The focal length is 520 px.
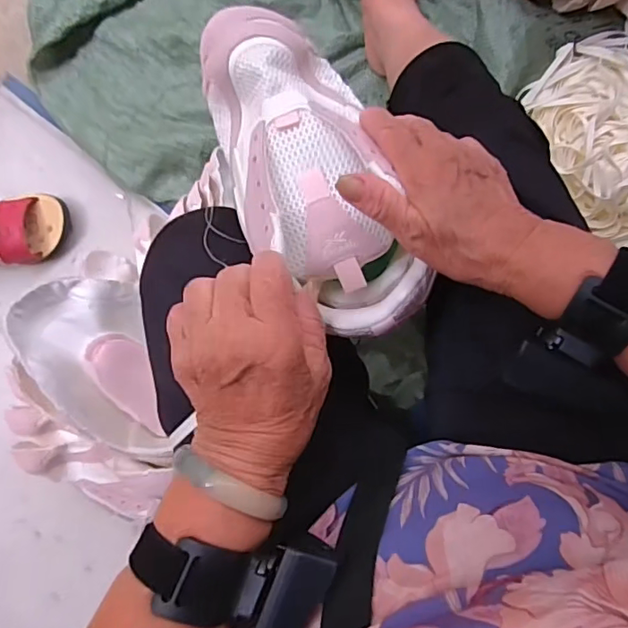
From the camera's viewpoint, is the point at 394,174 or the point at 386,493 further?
the point at 386,493

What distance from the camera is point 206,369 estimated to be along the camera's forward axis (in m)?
0.274

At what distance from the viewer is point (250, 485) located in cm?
27.4

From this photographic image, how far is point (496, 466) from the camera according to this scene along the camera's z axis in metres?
0.320

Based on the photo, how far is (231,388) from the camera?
274 mm

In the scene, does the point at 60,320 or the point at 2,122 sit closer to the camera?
the point at 60,320

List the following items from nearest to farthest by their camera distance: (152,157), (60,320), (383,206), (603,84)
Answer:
(383,206), (60,320), (603,84), (152,157)

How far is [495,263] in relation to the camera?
276mm

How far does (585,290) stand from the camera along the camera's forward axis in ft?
0.817

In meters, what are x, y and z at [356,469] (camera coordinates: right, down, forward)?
(0.032, 0.111, 0.365)

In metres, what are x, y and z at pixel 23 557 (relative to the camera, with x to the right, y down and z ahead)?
(-0.430, 0.372, 0.855)

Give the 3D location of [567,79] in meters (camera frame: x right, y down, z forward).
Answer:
(0.321, -0.296, 0.626)

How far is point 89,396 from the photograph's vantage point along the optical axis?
20.04 inches

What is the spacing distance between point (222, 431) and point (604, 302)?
8.19 inches

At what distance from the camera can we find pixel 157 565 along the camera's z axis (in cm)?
26.4

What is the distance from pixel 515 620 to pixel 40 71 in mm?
822

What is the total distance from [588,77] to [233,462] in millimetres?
629

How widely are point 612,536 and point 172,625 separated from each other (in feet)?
0.755

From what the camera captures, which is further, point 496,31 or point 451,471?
point 496,31

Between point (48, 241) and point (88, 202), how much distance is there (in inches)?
2.88

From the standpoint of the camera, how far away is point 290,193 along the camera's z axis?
336 millimetres

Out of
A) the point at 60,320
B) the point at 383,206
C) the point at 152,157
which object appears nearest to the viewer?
the point at 383,206

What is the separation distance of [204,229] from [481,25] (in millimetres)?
490
